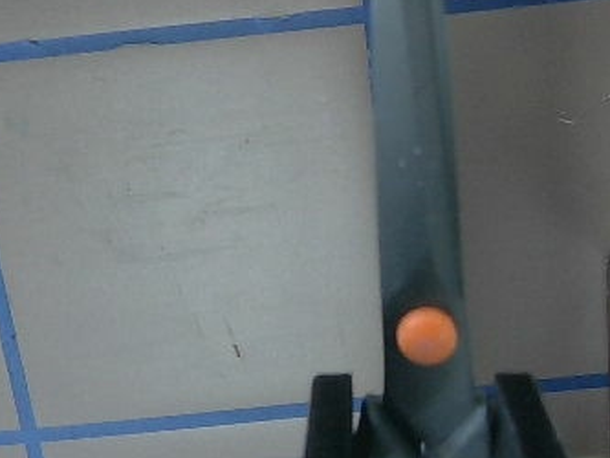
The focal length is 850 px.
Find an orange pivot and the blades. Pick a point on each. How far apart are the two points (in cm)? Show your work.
Orange pivot: at (425, 332), depth ≈ 14.1 cm
Blades: at (411, 109), depth ≈ 13.1 cm
Gap across the image ≈ 3.7 cm
Depth gap = 14.1 − 13.1 = 1.0 cm
Total distance = √(gap across the image² + depth gap²) = √(3.7² + 1.0²) = 3.8 cm
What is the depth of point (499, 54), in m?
0.479
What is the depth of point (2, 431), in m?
0.534
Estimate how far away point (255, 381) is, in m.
0.526
